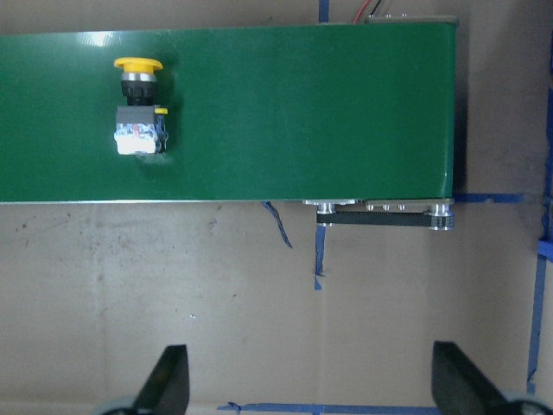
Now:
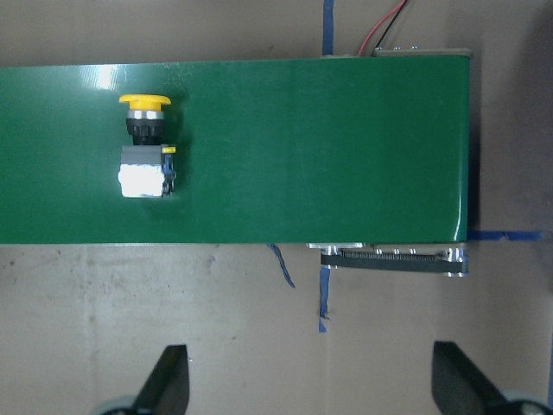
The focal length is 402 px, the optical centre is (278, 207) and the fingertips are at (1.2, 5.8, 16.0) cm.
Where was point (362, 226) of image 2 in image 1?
[344, 184]
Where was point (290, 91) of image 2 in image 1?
[274, 56]
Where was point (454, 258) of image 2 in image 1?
[440, 212]
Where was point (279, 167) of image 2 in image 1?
[264, 128]
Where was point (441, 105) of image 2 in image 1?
[427, 69]
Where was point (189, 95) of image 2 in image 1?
[180, 61]
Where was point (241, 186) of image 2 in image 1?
[229, 146]
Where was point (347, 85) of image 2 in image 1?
[329, 50]
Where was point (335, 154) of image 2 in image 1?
[317, 116]
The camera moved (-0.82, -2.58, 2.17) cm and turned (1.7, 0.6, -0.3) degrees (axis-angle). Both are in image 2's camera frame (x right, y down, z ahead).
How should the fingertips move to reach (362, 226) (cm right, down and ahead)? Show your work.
Match in image 1: (344, 184)
Lens distortion: small
Corrected for the turn = (344, 184) rotated by (-1.7, -0.6, 0.3) degrees = (340, 196)
Shift in y = 196 - 226 = -30 px
Pixels from centre = 196 - 207 = -11 px
Depth = (focal length * move down - pixels from centre * move ahead) / shift = (402 * (-2.58) - (-11) * 2.17) / (-30) = (-1037.16 - (-23.87)) / (-30) = -1013.29 / (-30) = 33.8 cm
Right of the camera = (x - centre x) * depth / focal length = (362 - 278) * 33.8 / 402 = 7.1 cm
Down from the camera = (y - centre y) * depth / focal length = (226 - 207) * 33.8 / 402 = 1.6 cm
From the fingertips = (right, down, depth) - fingertips = (7.1, 1.6, 33.8) - (1.2, 5.8, 16.0) = (5.9, -4.2, 17.8) cm
Would the fingertips close on that exact spot? no
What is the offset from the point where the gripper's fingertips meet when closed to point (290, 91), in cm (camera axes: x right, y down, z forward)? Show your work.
Match in image 1: (274, 56)
Lens distortion: small
Corrected for the turn = (274, 56) rotated by (-1.7, -0.6, 0.3) degrees = (271, 69)
Shift in y = 69 - 91 = -22 px
Pixels from centre = 69 - 207 = -138 px
Depth = (focal length * move down - pixels from centre * move ahead) / shift = (402 * (-2.58) - (-138) * 2.17) / (-22) = (-1037.16 - (-299.46)) / (-22) = -737.7 / (-22) = 33.5 cm
Right of the camera = (x - centre x) * depth / focal length = (290 - 278) * 33.5 / 402 = 1.0 cm
Down from the camera = (y - centre y) * depth / focal length = (91 - 207) * 33.5 / 402 = -9.7 cm
From the fingertips = (right, down, depth) - fingertips = (1.0, -9.7, 33.5) - (1.2, 5.8, 16.0) = (-0.2, -15.5, 17.5) cm
Would the fingertips close on that exact spot? no
